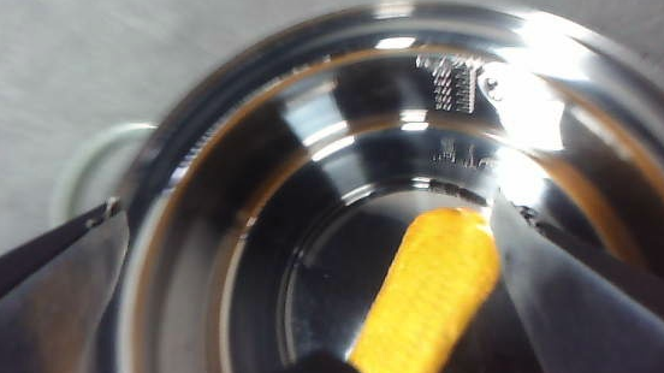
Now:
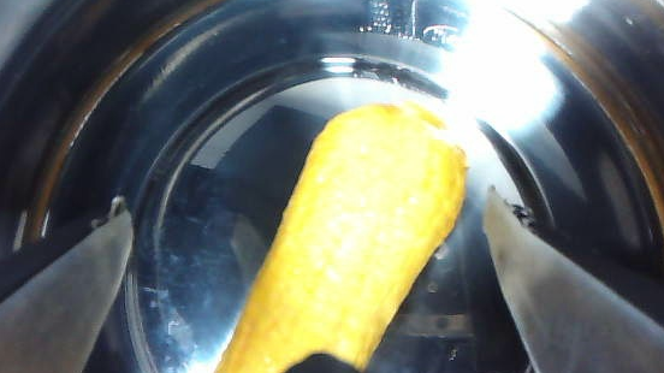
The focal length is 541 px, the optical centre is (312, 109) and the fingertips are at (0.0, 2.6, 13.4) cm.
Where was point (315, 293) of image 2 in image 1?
[409, 315]
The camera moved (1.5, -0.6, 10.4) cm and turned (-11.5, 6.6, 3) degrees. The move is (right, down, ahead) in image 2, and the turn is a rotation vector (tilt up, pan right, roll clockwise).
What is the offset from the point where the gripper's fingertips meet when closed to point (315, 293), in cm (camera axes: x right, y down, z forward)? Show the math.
In image 1: (409, 315)
Lens distortion: small
Corrected for the turn = (409, 315) rotated by (11.5, -6.6, -3) degrees = (349, 193)
Disparity in y = 193 - 293 = -100 px
Pixels from centre = 193 - 109 = 84 px
Depth = (focal length * move down - pixels from centre * move ahead) / disparity = (541 * (-0.6) - 84 * 10.4) / (-100) = (-324.6 - 873.6) / (-100) = -1198.2 / (-100) = 12.0 cm
Right of the camera = (x - centre x) * depth / focal length = (315 - 312) * 12.0 / 541 = 0.1 cm
Down from the camera = (y - centre y) * depth / focal length = (293 - 109) * 12.0 / 541 = 4.1 cm
Offset = (right, down, depth) - fingertips = (0.1, 4.1, 12.0) - (0.0, 2.6, 13.4) = (0.1, 1.5, -1.4) cm
Is that point where the fingertips would close? yes
